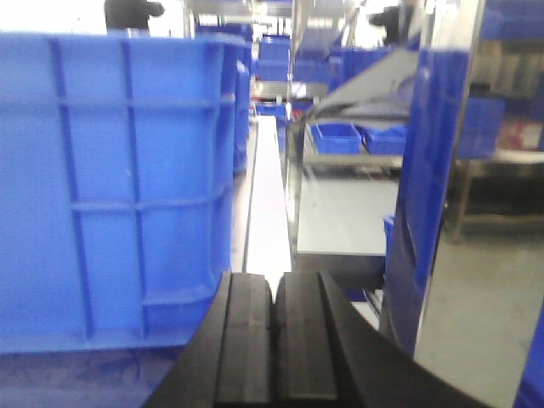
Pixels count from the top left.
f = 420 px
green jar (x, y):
not in view
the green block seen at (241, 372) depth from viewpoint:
green block not found
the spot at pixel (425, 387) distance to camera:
66mm
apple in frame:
false
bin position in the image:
(120, 188)
